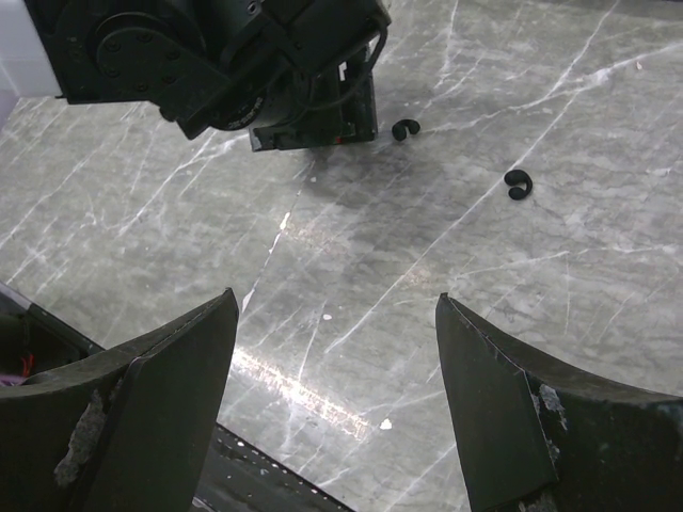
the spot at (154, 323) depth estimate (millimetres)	445
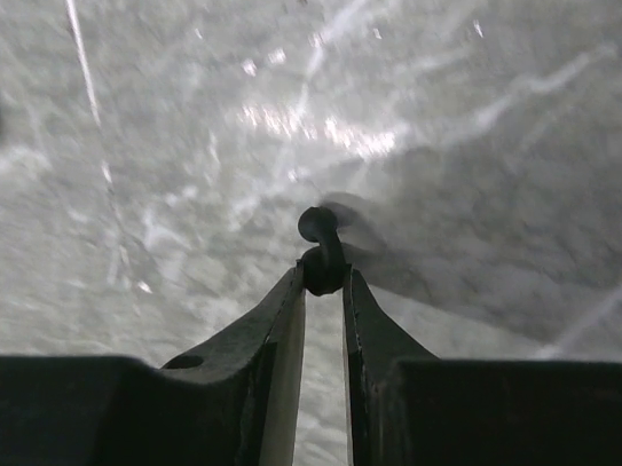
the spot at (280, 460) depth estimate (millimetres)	89
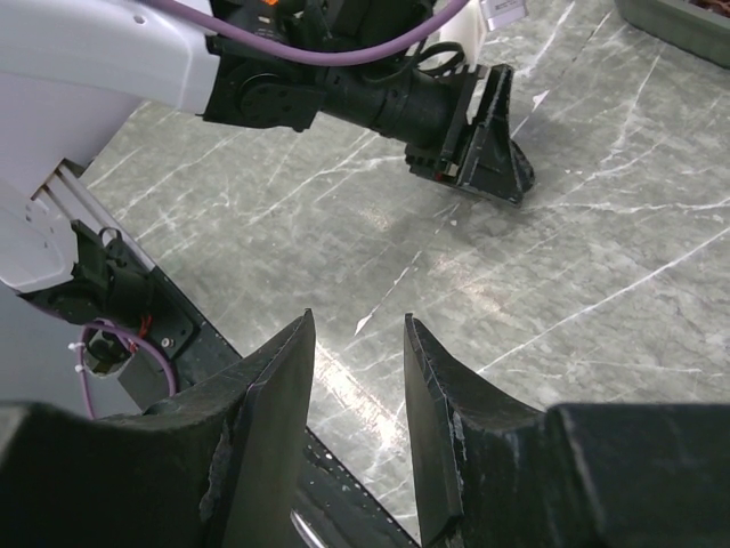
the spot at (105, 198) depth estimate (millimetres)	638
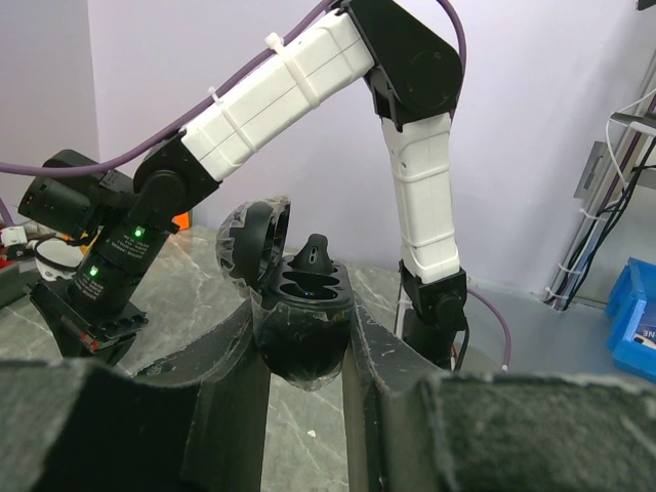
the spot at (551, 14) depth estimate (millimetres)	624
